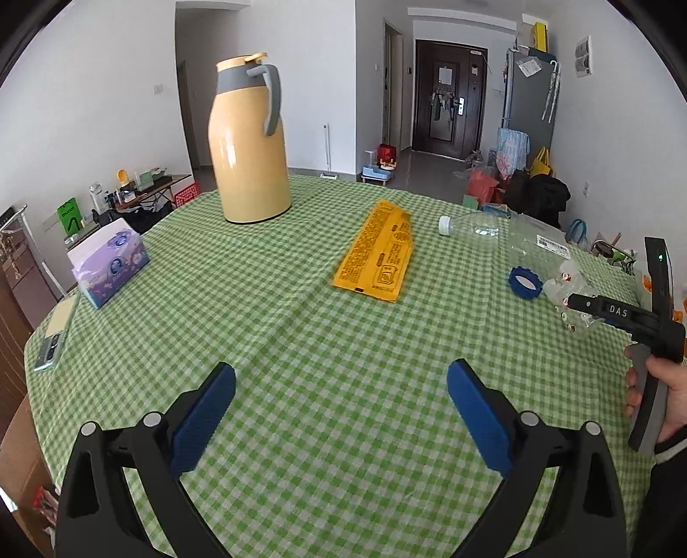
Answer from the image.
**Question:** Quick one: depth of the surface at <493, 105> in cm?
**Answer:** Looks like 318 cm.

**Question:** Which object lies further away from the lens, the surface at <529, 196> or the surface at <146, 317>?
**Answer:** That would be the surface at <529, 196>.

**Question:** When you look at this picture and think about how far things are from the camera, which would you say is nearer, the surface at <441, 72> or the surface at <262, 155>?
**Answer:** The surface at <262, 155> is closer.

**Question:** Verify: the surface at <408, 188> has smaller depth from the camera than the surface at <410, 148>. Answer yes or no.
**Answer:** Yes.

